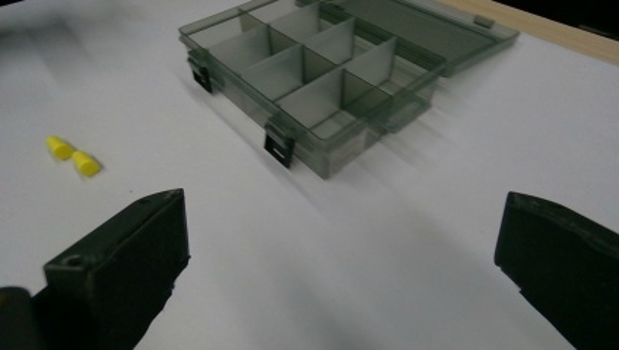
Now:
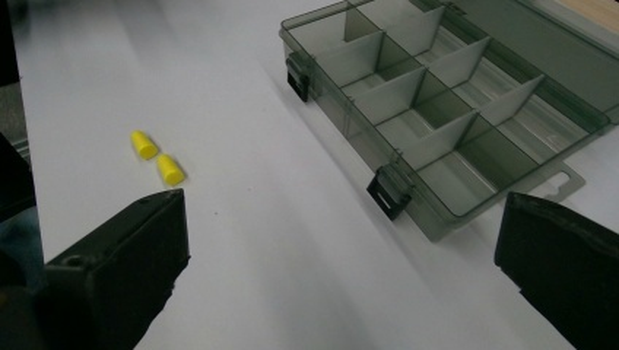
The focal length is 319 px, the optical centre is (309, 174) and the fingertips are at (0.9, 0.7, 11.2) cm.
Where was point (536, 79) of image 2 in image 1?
[391, 41]
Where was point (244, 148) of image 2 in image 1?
[157, 137]
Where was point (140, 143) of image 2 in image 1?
[54, 145]
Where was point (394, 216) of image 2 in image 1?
[289, 164]
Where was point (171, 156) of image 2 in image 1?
[88, 153]
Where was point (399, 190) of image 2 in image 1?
[282, 135]
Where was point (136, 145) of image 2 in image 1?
[51, 147]
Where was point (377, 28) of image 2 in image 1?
[262, 23]
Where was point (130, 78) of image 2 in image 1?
[48, 97]
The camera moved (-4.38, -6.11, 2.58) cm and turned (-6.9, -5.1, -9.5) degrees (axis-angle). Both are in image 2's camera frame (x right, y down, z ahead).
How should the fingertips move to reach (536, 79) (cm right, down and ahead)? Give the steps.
In image 1: (391, 41)
Lens distortion: small
Without the rotation = (391, 41) rotated by (6.9, 5.1, 9.5) degrees = (454, 8)
Disparity in x = 454 - 536 = -82 px
Pixels from centre = 454 - 309 = 145 px
Depth = (focal length * move right - pixels from centre * move ahead) / disparity = (319 * (-4.38) - 145 * 2.58) / (-82) = (-1397.22 - 374.1) / (-82) = -1771.32 / (-82) = 21.6 cm
Right of the camera ~ 15.6 cm
Down from the camera ~ -6.5 cm
Offset = (right, down, depth) - fingertips = (15.6, -6.5, 21.6) - (0.9, 0.7, 11.2) = (14.7, -7.2, 10.4) cm
If I closed now, would that point be between the fingertips? no
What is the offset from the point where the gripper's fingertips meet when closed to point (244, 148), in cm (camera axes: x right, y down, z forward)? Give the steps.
In image 1: (157, 137)
Lens distortion: small
Without the rotation = (157, 137) rotated by (6.9, 5.1, 9.5) degrees = (198, 77)
Disparity in y = 77 - 148 = -71 px
Pixels from centre = 77 - 174 = -97 px
Depth = (focal length * move down - pixels from centre * move ahead) / disparity = (319 * (-6.11) - (-97) * 2.58) / (-71) = (-1949.09 - (-250.26)) / (-71) = -1698.83 / (-71) = 23.9 cm
Right of the camera = (x - centre x) * depth / focal length = (244 - 309) * 23.9 / 319 = -4.9 cm
Down from the camera = (y - centre y) * depth / focal length = (148 - 174) * 23.9 / 319 = -1.9 cm
Offset = (right, down, depth) - fingertips = (-4.9, -1.9, 23.9) - (0.9, 0.7, 11.2) = (-5.8, -2.6, 12.7) cm
If I closed now, would that point be between the fingertips? no
